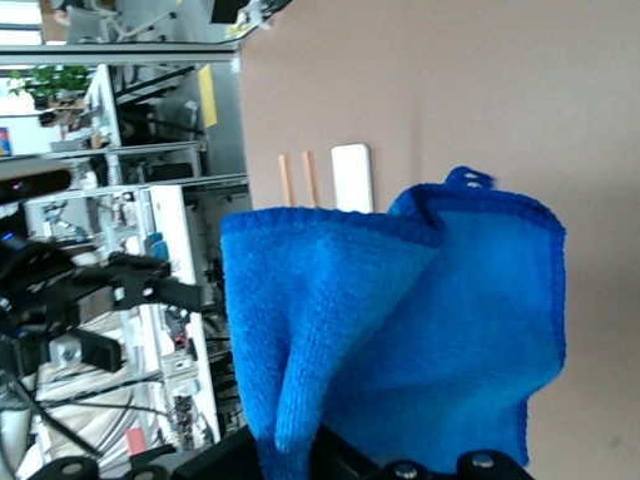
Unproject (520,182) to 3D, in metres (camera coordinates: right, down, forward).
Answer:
(0.249, -0.072, 0.603)

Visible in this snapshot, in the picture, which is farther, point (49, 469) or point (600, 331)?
point (600, 331)

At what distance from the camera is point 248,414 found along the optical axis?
0.132 metres

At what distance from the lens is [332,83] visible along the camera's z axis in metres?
0.951

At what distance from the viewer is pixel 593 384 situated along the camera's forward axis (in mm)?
554

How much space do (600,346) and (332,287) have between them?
0.525 m

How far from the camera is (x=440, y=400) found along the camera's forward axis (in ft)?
0.481

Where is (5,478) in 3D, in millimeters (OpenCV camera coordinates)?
(-286, 216, 431)

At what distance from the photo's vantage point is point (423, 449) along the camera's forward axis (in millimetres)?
149

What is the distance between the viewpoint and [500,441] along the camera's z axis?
0.504ft

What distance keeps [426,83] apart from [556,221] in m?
0.620

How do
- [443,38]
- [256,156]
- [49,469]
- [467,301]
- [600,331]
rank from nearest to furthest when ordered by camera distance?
1. [49,469]
2. [467,301]
3. [600,331]
4. [443,38]
5. [256,156]

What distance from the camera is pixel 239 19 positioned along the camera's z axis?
1.249 meters

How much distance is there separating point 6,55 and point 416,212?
1.265 metres

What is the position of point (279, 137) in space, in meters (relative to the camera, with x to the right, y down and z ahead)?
(-0.099, -0.254, 1.207)

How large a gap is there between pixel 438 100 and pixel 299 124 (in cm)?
45.4

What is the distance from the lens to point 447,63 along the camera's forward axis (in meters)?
0.677

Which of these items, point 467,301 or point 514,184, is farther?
point 514,184

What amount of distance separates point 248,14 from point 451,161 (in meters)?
0.752

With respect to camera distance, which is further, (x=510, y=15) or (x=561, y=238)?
(x=510, y=15)

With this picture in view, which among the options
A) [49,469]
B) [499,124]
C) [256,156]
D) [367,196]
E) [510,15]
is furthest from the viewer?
[256,156]

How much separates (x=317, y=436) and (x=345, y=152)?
33.23 inches

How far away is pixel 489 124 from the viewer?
633 millimetres
